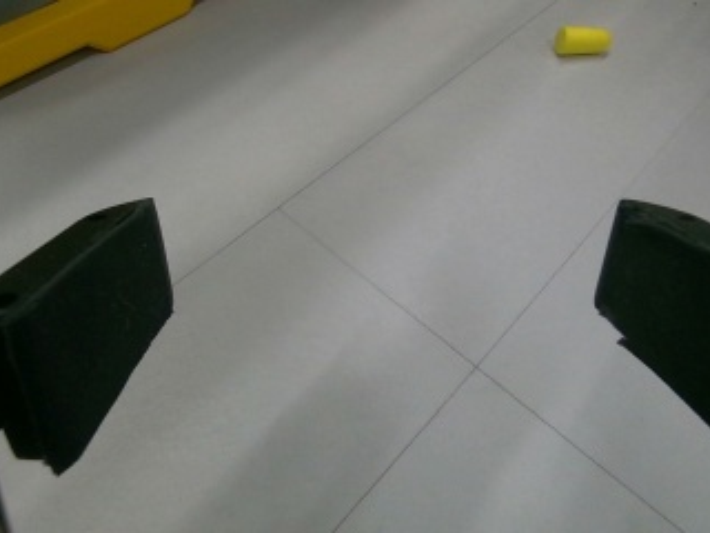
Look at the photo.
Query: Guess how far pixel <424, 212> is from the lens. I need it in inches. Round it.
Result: Its depth is about 7 inches.
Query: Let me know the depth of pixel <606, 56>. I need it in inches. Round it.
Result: 9 inches from the camera.
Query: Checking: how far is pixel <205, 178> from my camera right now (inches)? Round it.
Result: Roughly 8 inches from the viewpoint.
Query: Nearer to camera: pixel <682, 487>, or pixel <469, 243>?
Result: Pixel <682, 487> is nearer.
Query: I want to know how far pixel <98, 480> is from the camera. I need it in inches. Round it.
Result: About 5 inches.
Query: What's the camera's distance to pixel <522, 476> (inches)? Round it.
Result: 5 inches, roughly.
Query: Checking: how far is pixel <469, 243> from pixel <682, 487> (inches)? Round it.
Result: It's about 4 inches.
